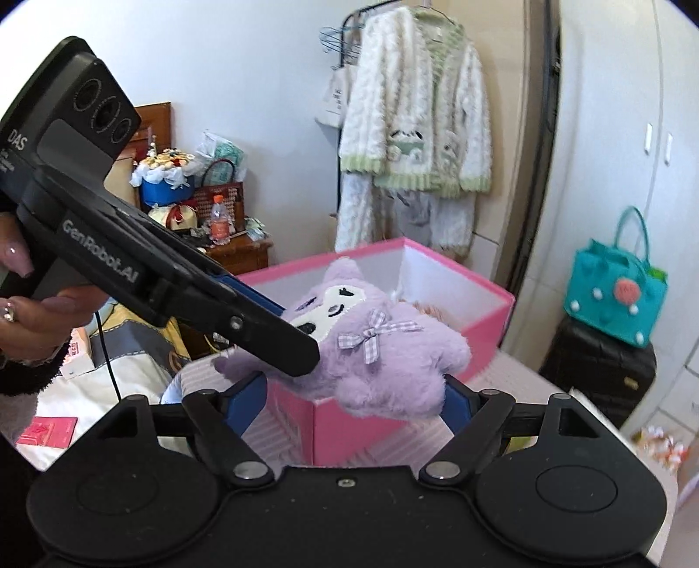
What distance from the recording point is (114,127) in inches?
5.05

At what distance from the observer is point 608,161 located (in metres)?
0.667

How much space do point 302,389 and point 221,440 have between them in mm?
74

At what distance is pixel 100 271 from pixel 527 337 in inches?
49.88

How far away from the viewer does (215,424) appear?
0.074 m

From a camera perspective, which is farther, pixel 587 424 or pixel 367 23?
pixel 367 23

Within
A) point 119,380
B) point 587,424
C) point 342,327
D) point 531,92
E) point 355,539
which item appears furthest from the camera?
point 531,92

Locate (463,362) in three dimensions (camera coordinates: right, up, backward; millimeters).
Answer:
(50, -25, -130)

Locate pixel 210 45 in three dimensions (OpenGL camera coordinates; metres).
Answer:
(-0.549, 1.047, -0.923)

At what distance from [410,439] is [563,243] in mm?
922

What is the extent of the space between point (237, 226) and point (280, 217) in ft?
1.262

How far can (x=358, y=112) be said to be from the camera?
0.826 metres

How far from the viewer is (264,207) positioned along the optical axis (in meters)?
1.444

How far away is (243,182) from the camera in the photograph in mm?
1331

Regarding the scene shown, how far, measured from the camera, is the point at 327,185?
1.558 meters

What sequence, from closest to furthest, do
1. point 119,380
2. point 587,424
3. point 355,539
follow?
point 355,539, point 587,424, point 119,380

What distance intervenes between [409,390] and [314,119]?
1.525m

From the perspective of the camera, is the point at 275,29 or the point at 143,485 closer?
the point at 143,485

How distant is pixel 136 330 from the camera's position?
29.77 inches

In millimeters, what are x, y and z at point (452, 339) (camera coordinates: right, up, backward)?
(45, -15, -132)

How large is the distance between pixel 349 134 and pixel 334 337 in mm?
873

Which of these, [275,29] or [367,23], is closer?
[367,23]

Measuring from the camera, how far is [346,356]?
0.136 meters
